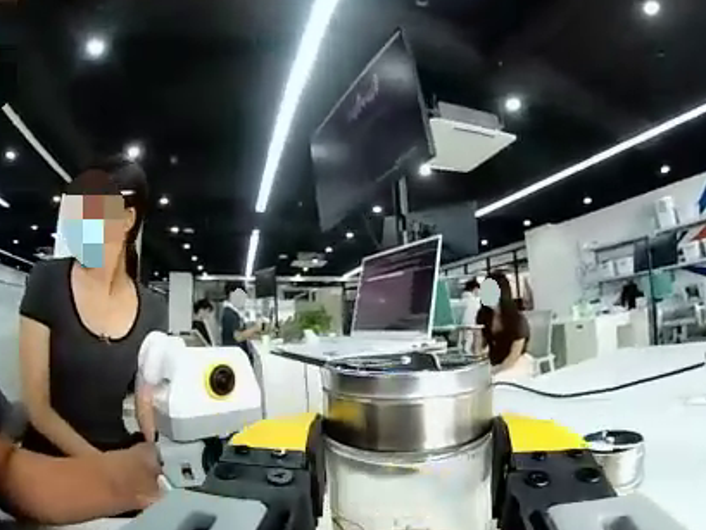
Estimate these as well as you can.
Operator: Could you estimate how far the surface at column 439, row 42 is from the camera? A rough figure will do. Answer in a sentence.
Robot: The distance from the camera to the surface at column 439, row 42 is 246cm.
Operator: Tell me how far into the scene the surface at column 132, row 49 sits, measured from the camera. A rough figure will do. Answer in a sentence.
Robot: From the viewpoint of this photo, the surface at column 132, row 49 is 229cm away.
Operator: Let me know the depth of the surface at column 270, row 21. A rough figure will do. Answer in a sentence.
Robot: From where the picture was taken, the surface at column 270, row 21 is about 225cm away.
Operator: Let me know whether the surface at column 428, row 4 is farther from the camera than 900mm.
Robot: yes
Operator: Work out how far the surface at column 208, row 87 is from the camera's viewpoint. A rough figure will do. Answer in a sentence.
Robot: Along the camera's viewing axis, the surface at column 208, row 87 is 293cm out.
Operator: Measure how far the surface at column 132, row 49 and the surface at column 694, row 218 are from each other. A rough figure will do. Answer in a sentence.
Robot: As the crow flies, the surface at column 132, row 49 to the surface at column 694, row 218 is 655cm.
